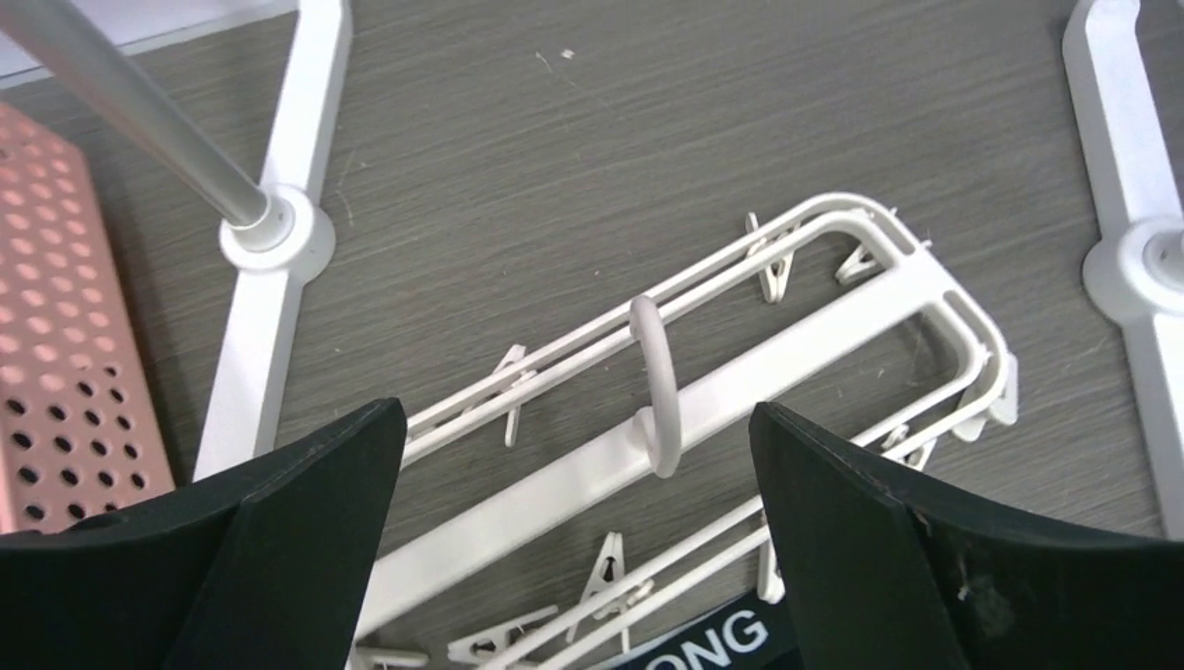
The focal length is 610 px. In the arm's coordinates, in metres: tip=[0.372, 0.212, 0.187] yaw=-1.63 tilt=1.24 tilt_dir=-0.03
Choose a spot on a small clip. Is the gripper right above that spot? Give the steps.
Small clip: at (494, 642)
Where the gripper would land: (600, 489)
Offset right in the picture ≈ -0.052 m
Offset up in the picture ≈ -0.069 m
Picture right, in the arm's axes = (cos(yaw), sin(yaw)) = (cos(-1.63), sin(-1.63)) = (-0.059, -0.998)
Picture up, in the arm's axes = (-sin(yaw), cos(yaw)) = (0.998, -0.059)
Move = offset right × picture right + offset up × picture up = -0.052 × (-0.059, -0.998) + (-0.069) × (0.998, -0.059) = (-0.066, 0.056) m
New position = tip + move = (0.372, 0.212) + (-0.066, 0.056) = (0.306, 0.268) m
Distance to move = √((-0.066)² + 0.056²) = 0.087 m
Lined up (within 0.02 m)? 0.087 ≥ 0.02, so no
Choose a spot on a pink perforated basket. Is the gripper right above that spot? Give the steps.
Pink perforated basket: at (84, 464)
Where the gripper would land: (600, 489)
Offset right in the picture ≈ -0.212 m
Offset up in the picture ≈ 0.003 m
Picture right, in the arm's axes = (cos(yaw), sin(yaw)) = (cos(-1.63), sin(-1.63)) = (-0.059, -0.998)
Picture up, in the arm's axes = (-sin(yaw), cos(yaw)) = (0.998, -0.059)
Move = offset right × picture right + offset up × picture up = -0.212 × (-0.059, -0.998) + 0.003 × (0.998, -0.059) = (0.016, 0.211) m
New position = tip + move = (0.372, 0.212) + (0.016, 0.211) = (0.388, 0.423) m
Distance to move = √(0.016² + 0.211²) = 0.212 m
Lined up (within 0.02 m)? 0.212 ≥ 0.02, so no
